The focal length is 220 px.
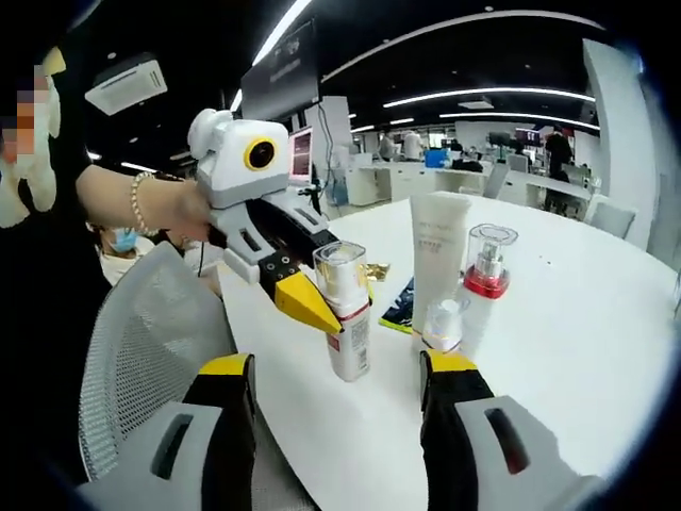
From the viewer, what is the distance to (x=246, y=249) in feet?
0.488

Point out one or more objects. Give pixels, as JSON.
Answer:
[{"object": "table", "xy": [553, 352]}, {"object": "mesh chair", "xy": [149, 341]}]

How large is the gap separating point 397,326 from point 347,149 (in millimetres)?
4289

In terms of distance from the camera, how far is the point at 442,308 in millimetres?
150

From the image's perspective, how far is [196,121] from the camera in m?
0.128

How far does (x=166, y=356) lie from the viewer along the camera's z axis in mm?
186

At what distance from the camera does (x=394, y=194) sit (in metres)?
3.129

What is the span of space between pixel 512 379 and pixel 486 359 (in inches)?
1.84

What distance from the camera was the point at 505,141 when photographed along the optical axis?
3.522m

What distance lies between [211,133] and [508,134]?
5.760 m

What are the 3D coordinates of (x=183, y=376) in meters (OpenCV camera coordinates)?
(-0.177, 0.139, 0.188)

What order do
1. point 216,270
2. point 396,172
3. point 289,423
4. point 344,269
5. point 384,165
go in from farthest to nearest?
point 384,165 → point 396,172 → point 216,270 → point 289,423 → point 344,269

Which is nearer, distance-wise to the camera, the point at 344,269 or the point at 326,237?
the point at 344,269

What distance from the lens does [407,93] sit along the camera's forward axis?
13.736 feet

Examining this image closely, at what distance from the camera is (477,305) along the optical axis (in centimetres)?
15.6

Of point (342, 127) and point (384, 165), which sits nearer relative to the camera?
point (384, 165)

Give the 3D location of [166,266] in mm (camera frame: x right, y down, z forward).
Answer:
(-290, 18, 302)

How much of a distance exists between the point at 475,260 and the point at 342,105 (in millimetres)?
5454
